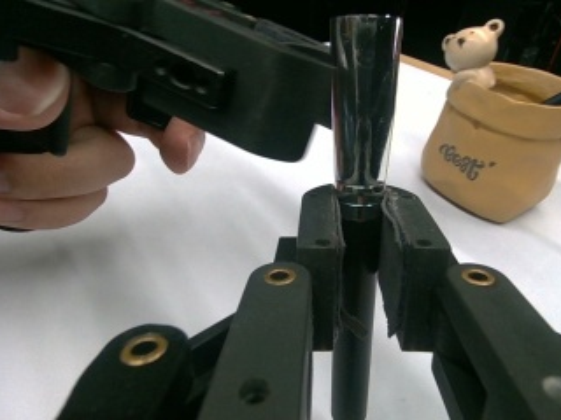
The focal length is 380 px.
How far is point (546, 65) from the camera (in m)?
1.691
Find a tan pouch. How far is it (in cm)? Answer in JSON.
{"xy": [498, 142], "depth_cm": 21.1}
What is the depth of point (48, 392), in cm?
13.8
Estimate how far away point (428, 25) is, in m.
1.292
